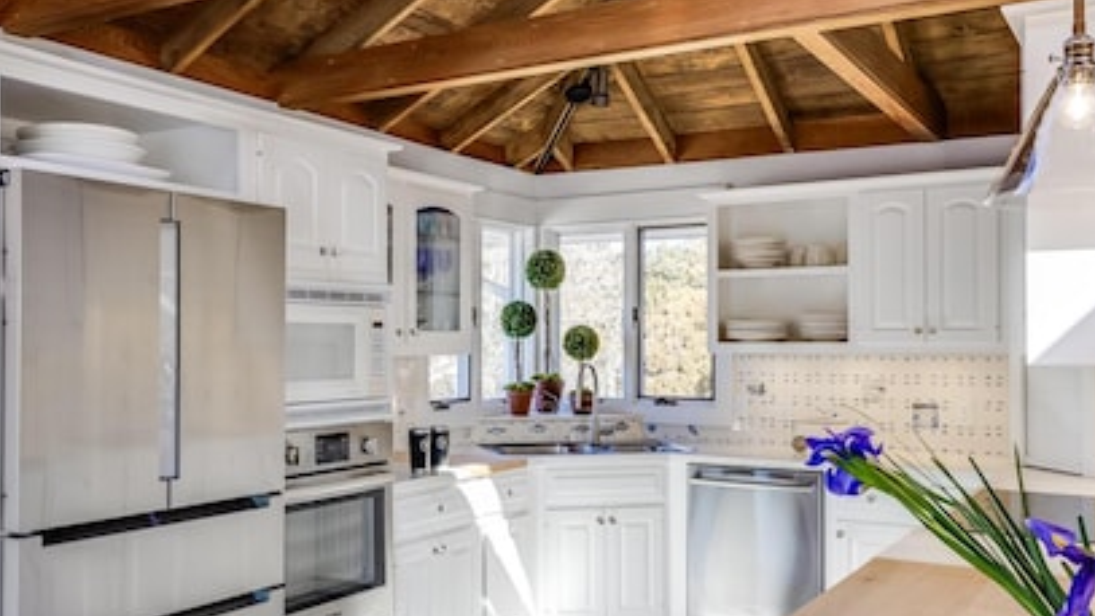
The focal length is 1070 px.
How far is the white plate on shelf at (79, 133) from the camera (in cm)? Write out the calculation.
Edges: (18, 132), (137, 135)
True size ~ 34.0 cm
Apparent size = sqrt((137 - 18)**2 + (135 - 132)**2) = 119 px
Depth = focal length * true size / apparent size = 1070 * 34.0 / 119 = 305.7 cm
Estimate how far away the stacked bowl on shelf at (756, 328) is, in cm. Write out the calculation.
Edges: (721, 330), (791, 330)
True size ~ 35.1 cm
Apparent size = 791 - 721 = 70 px
Depth = focal length * true size / apparent size = 1070 * 35.1 / 70 = 536.5 cm
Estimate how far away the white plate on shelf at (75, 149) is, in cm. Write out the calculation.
Edges: (22, 149), (145, 153)
True size ~ 35.1 cm
Apparent size = sqrt((145 - 22)**2 + (153 - 149)**2) = 123 px
Depth = focal length * true size / apparent size = 1070 * 35.1 / 123 = 305.3 cm
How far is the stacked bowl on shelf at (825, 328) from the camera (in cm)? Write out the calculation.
Edges: (796, 326), (848, 326)
True size ~ 25.1 cm
Apparent size = 848 - 796 = 52 px
Depth = focal length * true size / apparent size = 1070 * 25.1 / 52 = 516.5 cm
